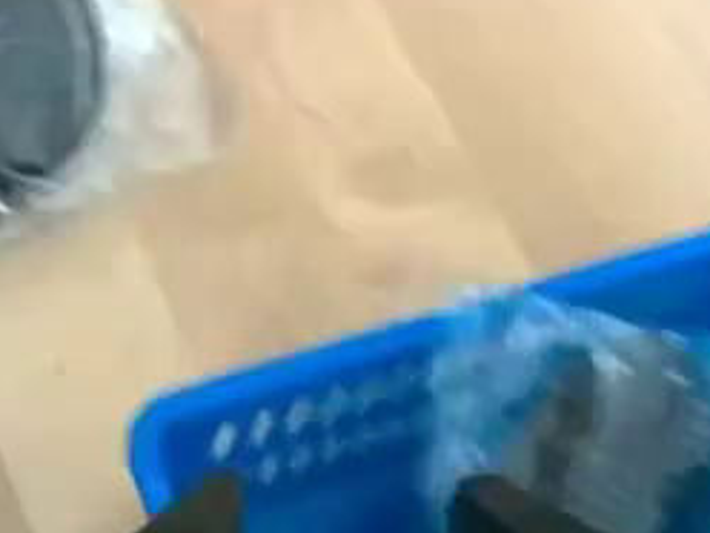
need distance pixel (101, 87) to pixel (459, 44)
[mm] approx. 99 millimeters
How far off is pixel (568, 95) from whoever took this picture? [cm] approx. 26.8 centimeters
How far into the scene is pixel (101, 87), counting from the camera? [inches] approx. 8.4 inches
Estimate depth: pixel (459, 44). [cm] approx. 26.1 centimeters
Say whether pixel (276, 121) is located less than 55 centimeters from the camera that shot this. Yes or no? yes
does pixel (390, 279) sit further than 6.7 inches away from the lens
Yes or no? yes
